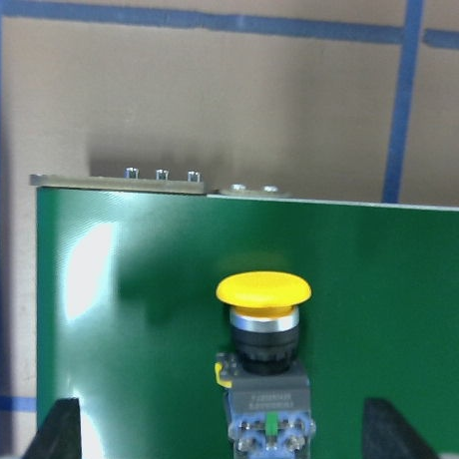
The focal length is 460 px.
Input: lateral/vertical alignment correction for the yellow button at pixel (254, 289)
Output: 16 mm to the right; 30 mm up
Input: How far forward must the end effector still travel before its fingertips come level with the yellow button at pixel (254, 289)?
Output: 52 mm
